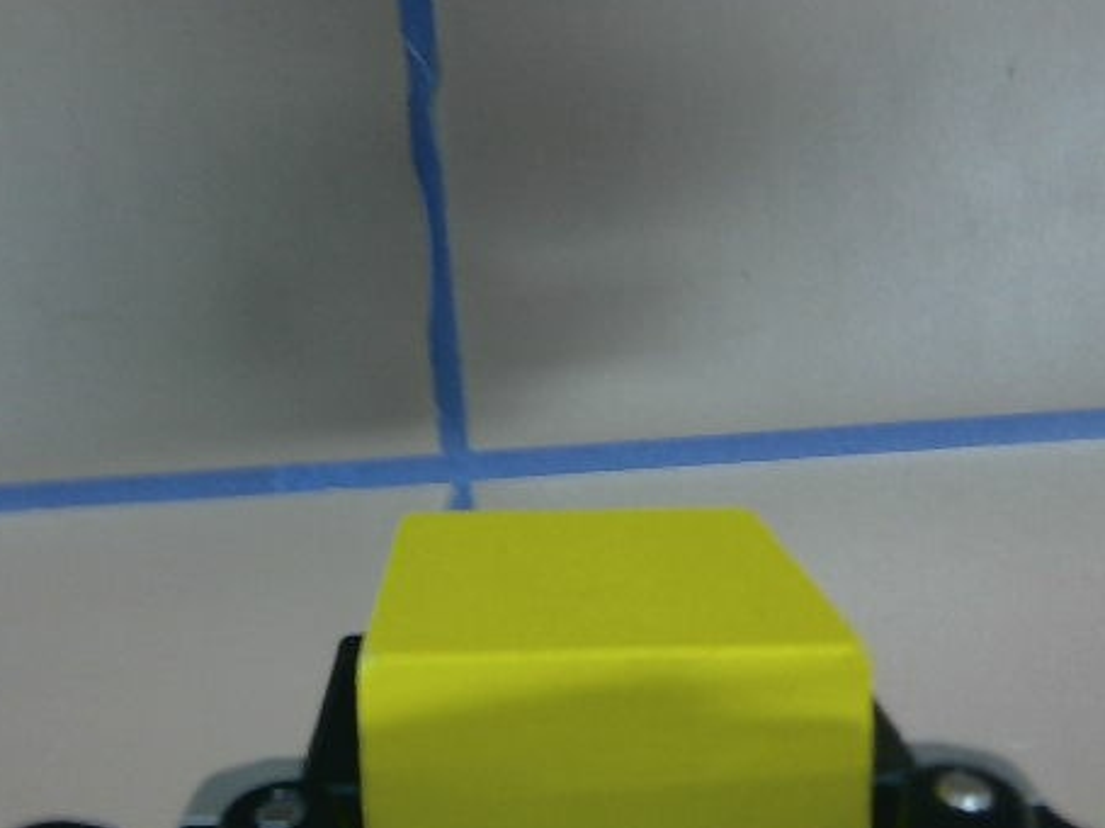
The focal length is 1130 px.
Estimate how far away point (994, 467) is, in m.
0.370
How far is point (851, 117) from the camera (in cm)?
36.2
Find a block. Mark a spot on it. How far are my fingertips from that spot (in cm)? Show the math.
Where the fingertips would meet: pixel (582, 690), depth ~ 16.0 cm
Block: pixel (603, 688), depth ~ 10.9 cm
Forward = object depth - fingertip depth = 10.9 - 16.0 = -5.1 cm
Right of the fingertips ~ -0.2 cm
Down from the fingertips ~ -1.9 cm
Distance = sqrt(forward**2 + right**2 + down**2) = sqrt((-5.1)**2 + (-0.2)**2 + (-1.9)**2) = 5.4 cm
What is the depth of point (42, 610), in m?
0.402
